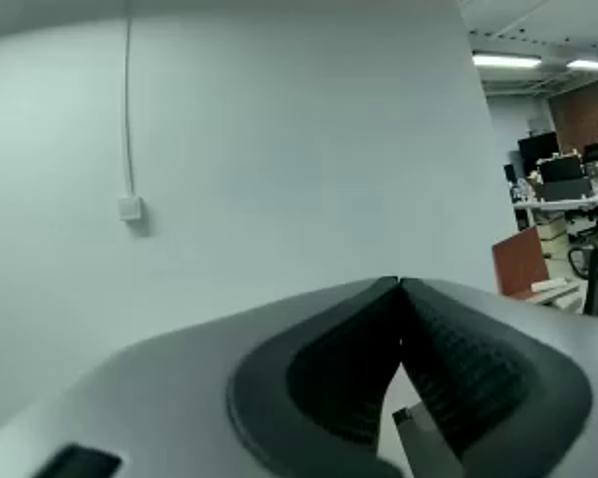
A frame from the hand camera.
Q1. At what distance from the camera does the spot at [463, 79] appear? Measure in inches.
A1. Close to 54.8 inches.

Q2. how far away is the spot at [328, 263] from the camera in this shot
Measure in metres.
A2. 1.378 metres, roughly.

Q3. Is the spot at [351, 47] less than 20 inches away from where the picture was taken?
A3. nope

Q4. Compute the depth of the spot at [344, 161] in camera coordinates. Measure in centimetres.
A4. 133.8 centimetres.

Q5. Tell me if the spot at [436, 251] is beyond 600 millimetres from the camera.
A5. yep

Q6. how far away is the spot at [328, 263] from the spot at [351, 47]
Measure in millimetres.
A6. Approximately 1072 millimetres.

